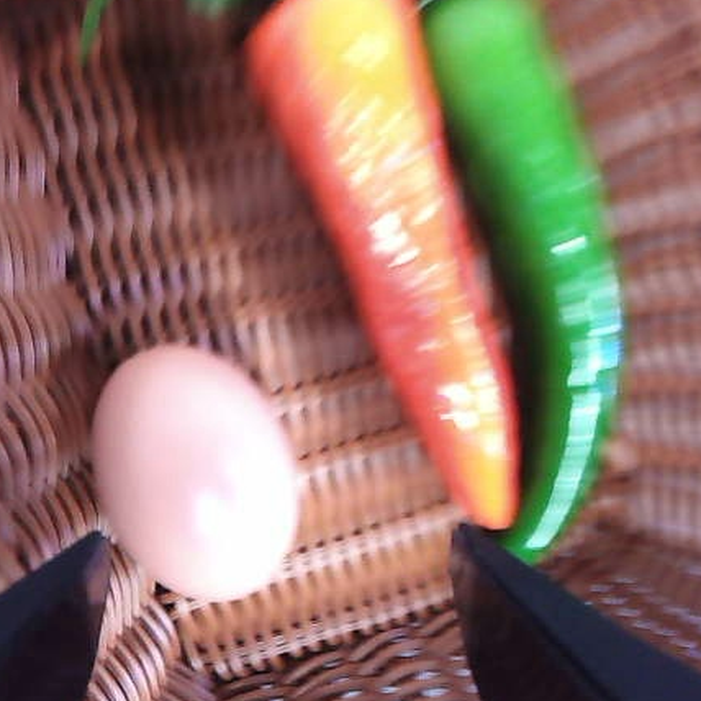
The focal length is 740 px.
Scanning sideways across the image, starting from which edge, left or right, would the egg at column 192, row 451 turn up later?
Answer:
right
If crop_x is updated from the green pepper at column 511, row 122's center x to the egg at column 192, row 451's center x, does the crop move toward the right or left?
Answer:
left
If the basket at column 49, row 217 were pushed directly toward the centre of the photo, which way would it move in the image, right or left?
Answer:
right
